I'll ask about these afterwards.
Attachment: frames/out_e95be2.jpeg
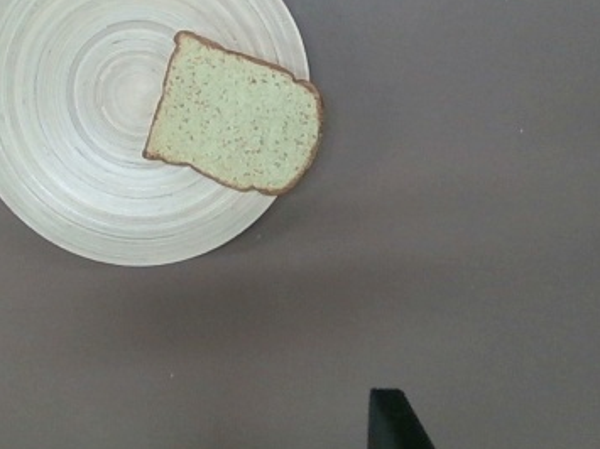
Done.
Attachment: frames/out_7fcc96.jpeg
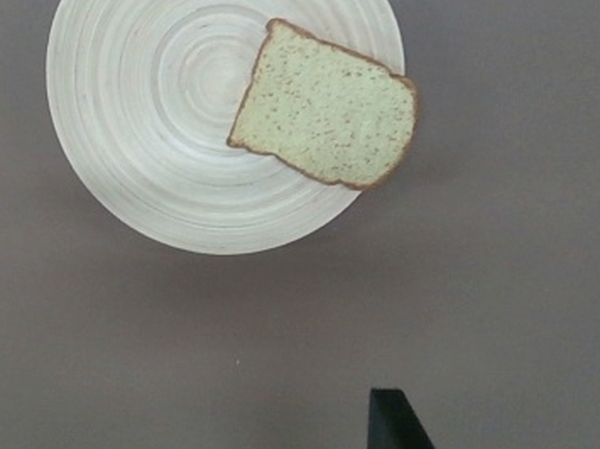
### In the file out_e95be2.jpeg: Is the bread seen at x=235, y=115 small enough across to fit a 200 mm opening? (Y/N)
Y.

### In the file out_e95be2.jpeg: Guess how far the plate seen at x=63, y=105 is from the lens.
585 mm.

